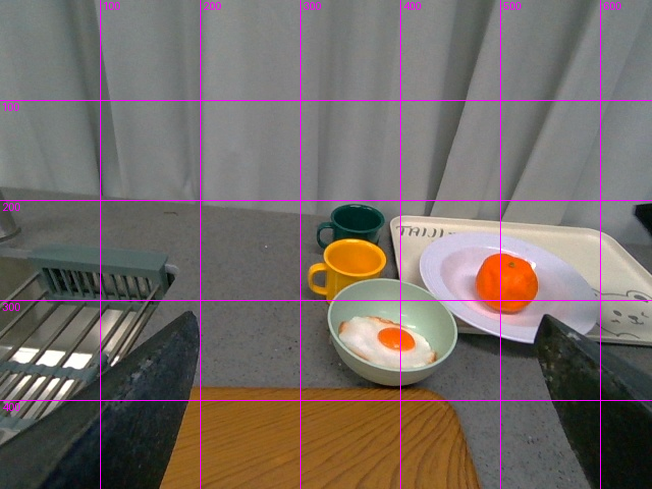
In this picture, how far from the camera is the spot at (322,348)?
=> Maybe 45.8 cm.
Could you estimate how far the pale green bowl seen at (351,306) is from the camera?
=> Estimated at 46.1 cm.
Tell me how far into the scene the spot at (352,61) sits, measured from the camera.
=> Approximately 58.1 cm.
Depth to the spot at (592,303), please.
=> Estimated at 50.8 cm.
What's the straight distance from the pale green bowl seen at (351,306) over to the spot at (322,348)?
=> It comes to 5.8 cm.
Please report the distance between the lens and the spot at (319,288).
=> Depth: 51.2 cm.
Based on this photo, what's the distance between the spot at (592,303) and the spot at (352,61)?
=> My estimate is 45.5 cm.
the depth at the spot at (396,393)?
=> Maybe 39.7 cm.
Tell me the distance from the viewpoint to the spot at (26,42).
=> 59.7 cm or so.
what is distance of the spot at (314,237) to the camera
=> Depth: 65.9 cm.
